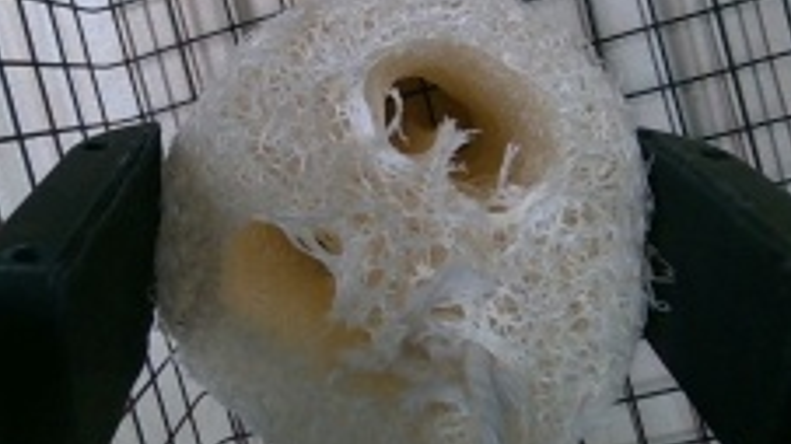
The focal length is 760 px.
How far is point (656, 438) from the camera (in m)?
0.170
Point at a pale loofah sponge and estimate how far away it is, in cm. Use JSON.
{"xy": [404, 298], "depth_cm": 7.9}
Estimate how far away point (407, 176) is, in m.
0.082
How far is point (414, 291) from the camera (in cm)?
7.9
